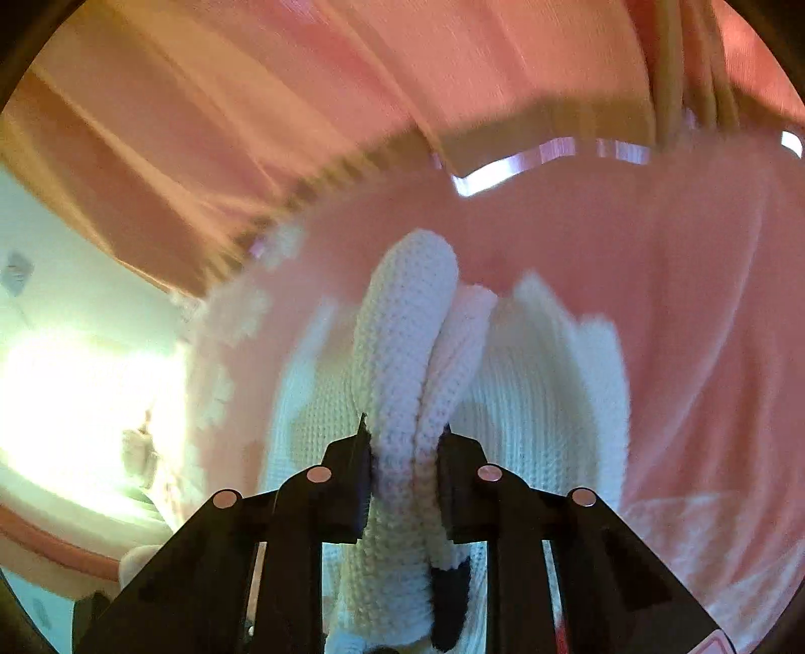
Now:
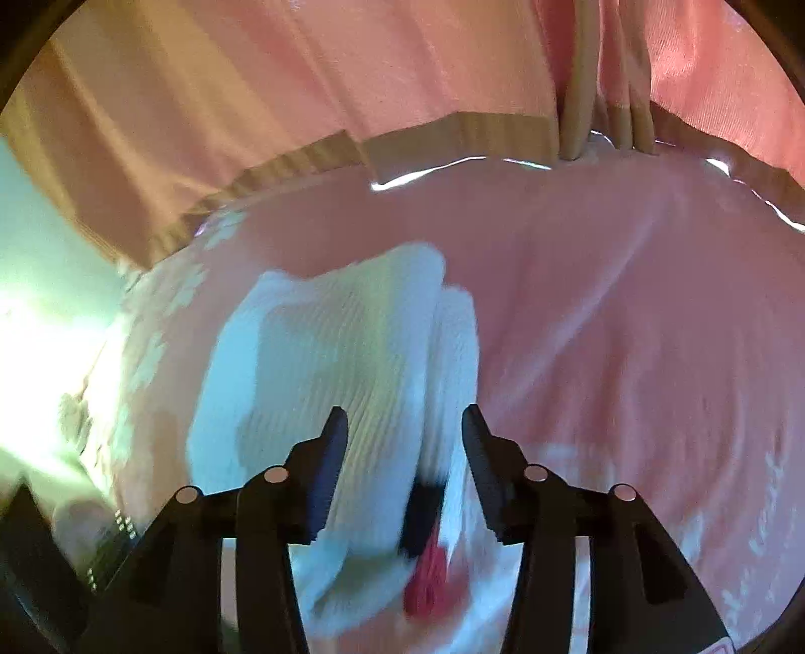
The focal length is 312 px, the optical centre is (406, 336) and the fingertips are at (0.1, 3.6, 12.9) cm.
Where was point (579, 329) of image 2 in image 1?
[719, 353]
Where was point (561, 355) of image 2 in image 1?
[706, 389]
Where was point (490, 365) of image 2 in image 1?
[641, 410]
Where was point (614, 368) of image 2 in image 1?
[749, 398]
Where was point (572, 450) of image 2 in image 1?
[712, 498]
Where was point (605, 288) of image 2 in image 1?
[736, 300]
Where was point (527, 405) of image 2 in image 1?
[674, 455]
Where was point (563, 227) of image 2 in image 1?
[685, 228]
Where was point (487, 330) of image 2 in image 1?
[631, 365]
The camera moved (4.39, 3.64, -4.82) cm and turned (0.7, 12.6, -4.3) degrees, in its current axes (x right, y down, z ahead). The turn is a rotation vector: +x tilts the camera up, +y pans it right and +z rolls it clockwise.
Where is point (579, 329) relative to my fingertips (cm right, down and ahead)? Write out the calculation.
Same point in image 1: (719, 353)
Lens distortion: too large to triangulate
Depth ≈ 22.5 cm
Right of the camera ≈ 14.0 cm
Down from the camera ≈ -0.6 cm
From the fingertips = (right, down, depth) − fingertips = (14.0, -0.6, 22.5) − (0.1, 3.6, 12.9) = (13.9, -4.2, 9.6) cm
Between the fingers? no
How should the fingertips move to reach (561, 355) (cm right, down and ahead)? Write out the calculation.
Same point in image 1: (706, 389)
Lens distortion: too large to triangulate
Depth ≈ 22.1 cm
Right of the camera ≈ 12.0 cm
Down from the camera ≈ 1.5 cm
From the fingertips = (right, down, depth) − fingertips = (12.0, 1.5, 22.1) − (0.1, 3.6, 12.9) = (11.9, -2.1, 9.2) cm
Between the fingers? no
